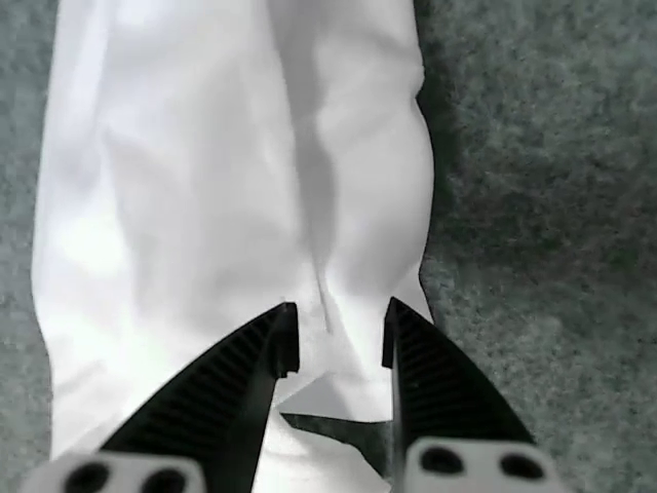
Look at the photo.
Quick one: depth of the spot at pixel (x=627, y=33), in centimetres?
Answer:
12.5cm
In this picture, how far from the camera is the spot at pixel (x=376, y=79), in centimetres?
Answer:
13.0cm
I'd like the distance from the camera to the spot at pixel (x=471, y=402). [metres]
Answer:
0.090m
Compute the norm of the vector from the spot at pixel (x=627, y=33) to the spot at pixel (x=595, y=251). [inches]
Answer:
2.4in
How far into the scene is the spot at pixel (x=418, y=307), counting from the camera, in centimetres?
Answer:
14.7cm
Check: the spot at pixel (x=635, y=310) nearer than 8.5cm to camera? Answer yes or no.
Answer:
no
